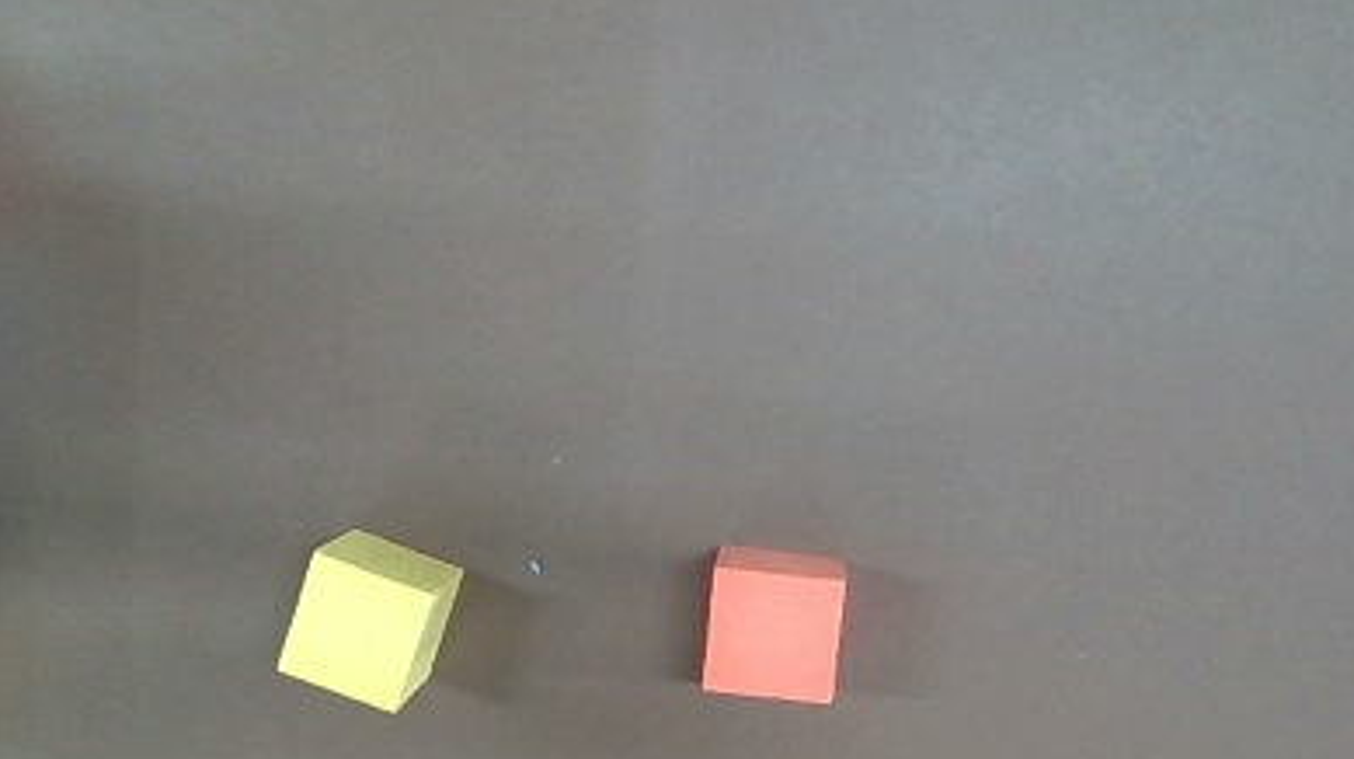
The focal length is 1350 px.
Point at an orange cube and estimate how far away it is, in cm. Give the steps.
Pixel: (777, 600)
Opposite edges: (712, 618), (840, 631)
Size in the image = sqrt((840 - 712)**2 + (631 - 618)**2) = 129 px
Real size ~ 6.0 cm
Depth = focal length * real size / size in the image = 1350 * 6.0 / 129 = 62.8 cm
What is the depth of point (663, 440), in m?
0.67
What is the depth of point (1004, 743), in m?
0.70
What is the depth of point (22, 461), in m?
0.68
